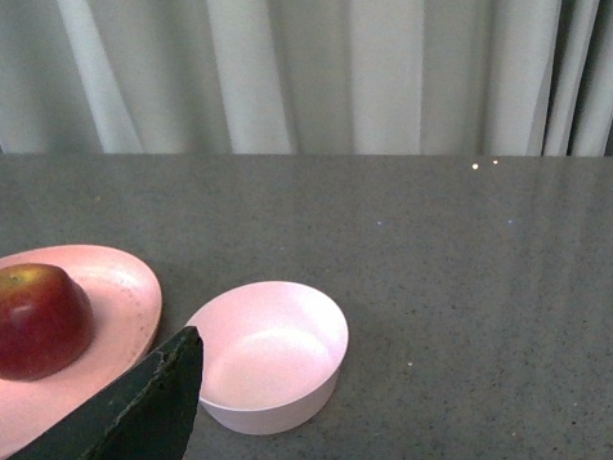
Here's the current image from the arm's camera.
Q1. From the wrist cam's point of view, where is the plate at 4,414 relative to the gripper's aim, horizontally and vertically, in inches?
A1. 10.7 in to the left, then 8.9 in down.

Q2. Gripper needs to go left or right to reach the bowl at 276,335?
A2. Left.

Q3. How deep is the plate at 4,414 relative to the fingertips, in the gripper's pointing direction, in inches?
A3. About 6.7 in.

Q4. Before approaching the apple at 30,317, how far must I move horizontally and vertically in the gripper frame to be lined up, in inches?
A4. 10.1 in to the left, then 6.8 in down.

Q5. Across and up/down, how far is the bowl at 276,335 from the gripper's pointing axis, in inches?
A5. 3.5 in to the left, then 8.9 in down.

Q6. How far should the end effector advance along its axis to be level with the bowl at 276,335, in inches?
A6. About 9.9 in.

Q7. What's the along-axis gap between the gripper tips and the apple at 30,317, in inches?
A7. About 8.2 in.

